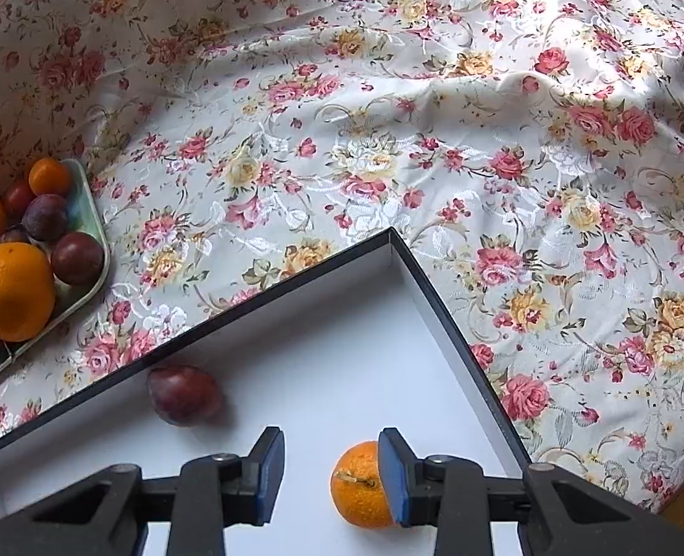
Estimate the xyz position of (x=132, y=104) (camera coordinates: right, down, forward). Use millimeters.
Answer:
(-177, -153, 347)

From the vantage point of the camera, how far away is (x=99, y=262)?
0.947 ft

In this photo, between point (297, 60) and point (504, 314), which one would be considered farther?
point (297, 60)

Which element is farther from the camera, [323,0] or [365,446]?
[323,0]

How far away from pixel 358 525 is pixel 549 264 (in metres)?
0.187

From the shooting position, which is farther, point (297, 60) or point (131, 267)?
point (297, 60)

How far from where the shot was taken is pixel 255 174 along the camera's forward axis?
31.6 centimetres

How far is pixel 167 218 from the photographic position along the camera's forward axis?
314mm

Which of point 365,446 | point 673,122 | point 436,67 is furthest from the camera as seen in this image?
point 436,67

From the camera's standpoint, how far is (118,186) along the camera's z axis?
339 mm

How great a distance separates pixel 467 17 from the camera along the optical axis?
0.341 metres

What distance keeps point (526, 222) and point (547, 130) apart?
0.265 feet

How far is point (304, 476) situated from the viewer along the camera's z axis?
9.12 inches

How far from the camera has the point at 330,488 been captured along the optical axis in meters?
0.228

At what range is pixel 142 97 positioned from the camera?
0.352 m

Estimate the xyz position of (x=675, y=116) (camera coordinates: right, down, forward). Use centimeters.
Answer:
(22.9, -11.9, 24.3)

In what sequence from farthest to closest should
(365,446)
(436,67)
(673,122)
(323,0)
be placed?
(323,0)
(436,67)
(673,122)
(365,446)

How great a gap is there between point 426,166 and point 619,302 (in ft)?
0.500

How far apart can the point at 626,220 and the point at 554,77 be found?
11.5cm

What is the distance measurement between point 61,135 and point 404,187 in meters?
0.293

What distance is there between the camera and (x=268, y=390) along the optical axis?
0.827ft

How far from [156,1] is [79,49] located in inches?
3.06

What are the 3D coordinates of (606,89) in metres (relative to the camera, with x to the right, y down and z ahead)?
(0.173, -0.129, 0.250)
